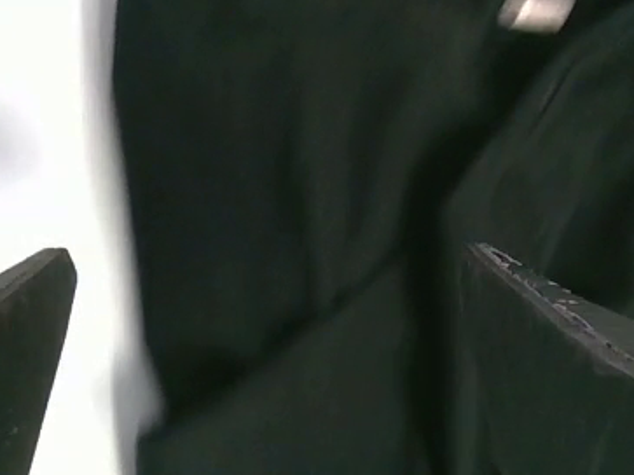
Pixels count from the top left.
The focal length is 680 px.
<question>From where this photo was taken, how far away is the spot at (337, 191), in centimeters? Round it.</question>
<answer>20 centimeters</answer>
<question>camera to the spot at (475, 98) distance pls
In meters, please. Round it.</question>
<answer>0.23 meters</answer>
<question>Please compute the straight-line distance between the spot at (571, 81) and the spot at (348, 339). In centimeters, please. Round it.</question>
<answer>13 centimeters</answer>
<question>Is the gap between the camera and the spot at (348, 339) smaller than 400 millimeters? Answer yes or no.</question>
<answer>yes</answer>
